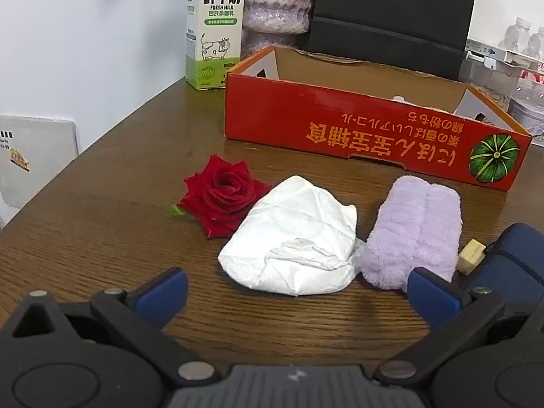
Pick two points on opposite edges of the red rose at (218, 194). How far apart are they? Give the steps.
True span ~ 4.8 cm
Endpoints: (197, 218), (246, 165)
Span in pixels = sqrt((246 - 197)**2 + (218 - 165)**2) = 72 px
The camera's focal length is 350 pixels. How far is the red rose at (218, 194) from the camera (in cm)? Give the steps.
Distance from the camera = focal length * true span / span in pixels = 350 * 4.8 / 72 = 23.3 cm
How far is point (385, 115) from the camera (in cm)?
31.7
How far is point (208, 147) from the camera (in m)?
0.337
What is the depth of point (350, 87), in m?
0.528
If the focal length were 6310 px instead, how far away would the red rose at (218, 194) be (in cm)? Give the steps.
Distance from the camera = focal length * true span / span in pixels = 6310 * 4.8 / 72 = 420.7 cm
